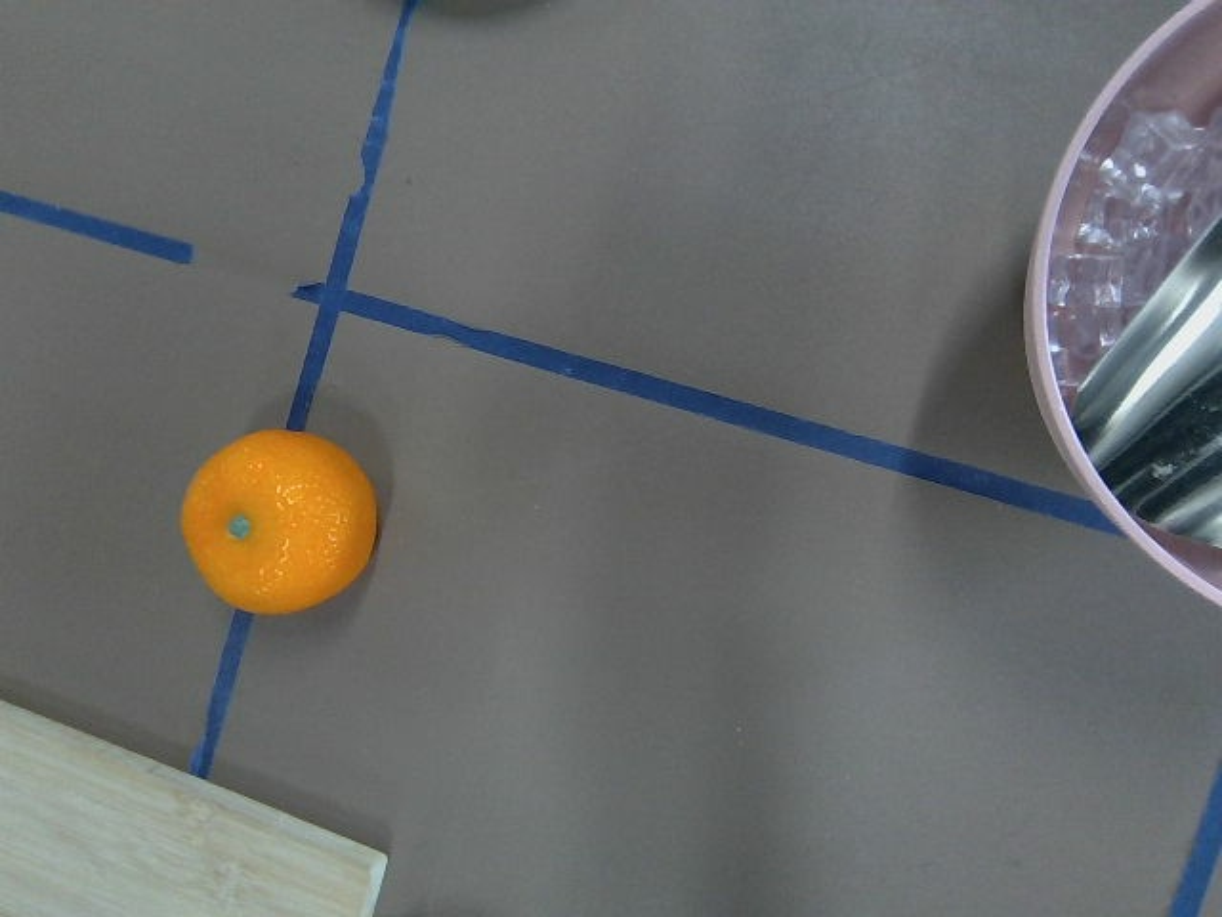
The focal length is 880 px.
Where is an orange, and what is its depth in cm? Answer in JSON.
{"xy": [281, 507], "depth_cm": 33.9}
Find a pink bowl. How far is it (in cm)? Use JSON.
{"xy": [1173, 71], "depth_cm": 27.2}
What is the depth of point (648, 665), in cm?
36.9
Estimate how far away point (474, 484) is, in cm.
38.1
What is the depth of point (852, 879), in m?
0.354
